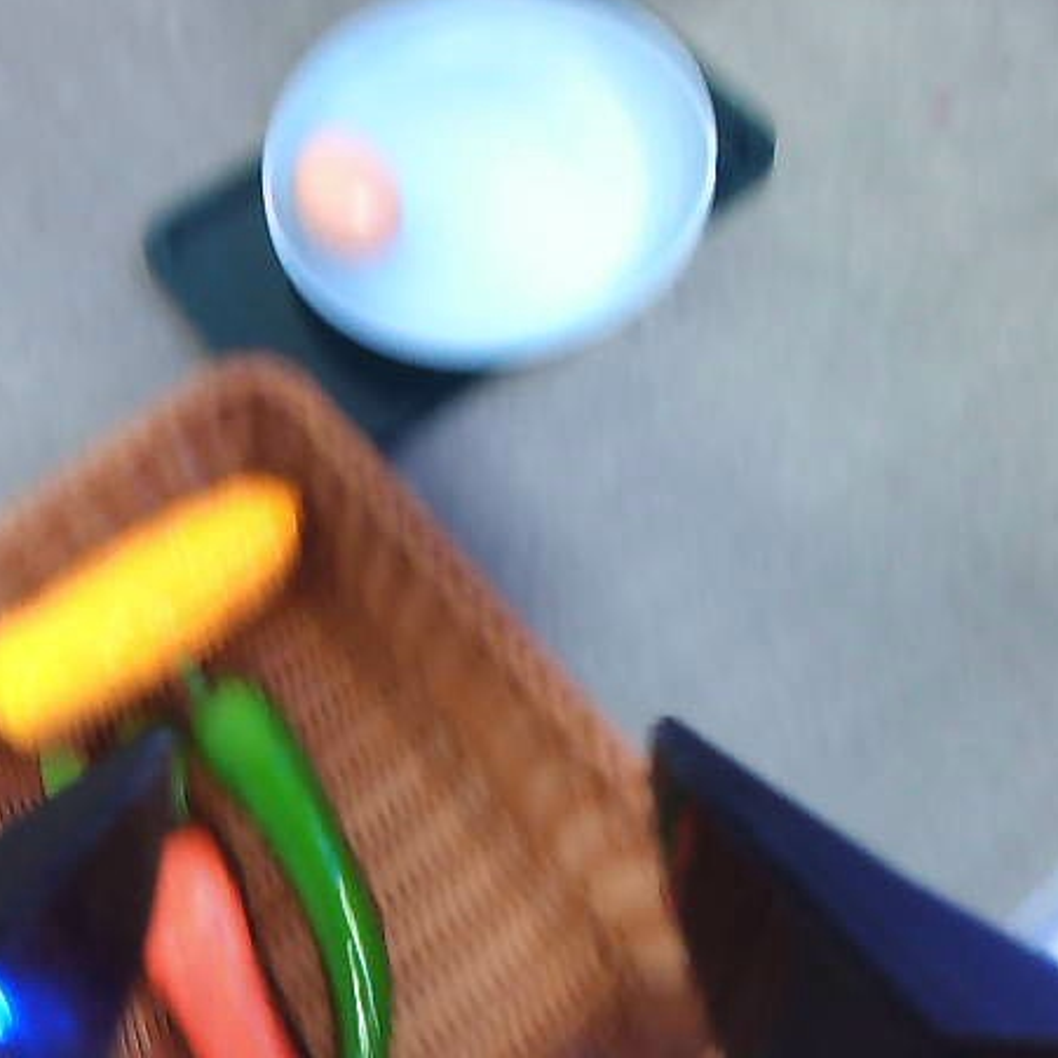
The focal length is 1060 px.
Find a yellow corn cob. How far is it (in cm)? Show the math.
Location: (148, 601)
Edges: (99, 552), (176, 667)
Span in the image = sqrt((176 - 99)^2 + (667 - 552)^2) = 138 px
True span ≈ 5.1 cm
Distance from the camera = focal length * true span / span in the image = 1060 * 5.1 / 138 = 39.2 cm
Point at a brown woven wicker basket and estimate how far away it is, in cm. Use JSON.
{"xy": [493, 805], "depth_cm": 38.9}
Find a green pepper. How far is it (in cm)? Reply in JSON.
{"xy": [247, 742], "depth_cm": 37.2}
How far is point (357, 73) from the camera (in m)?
0.53
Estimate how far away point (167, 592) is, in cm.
38.7
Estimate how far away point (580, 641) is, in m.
0.42
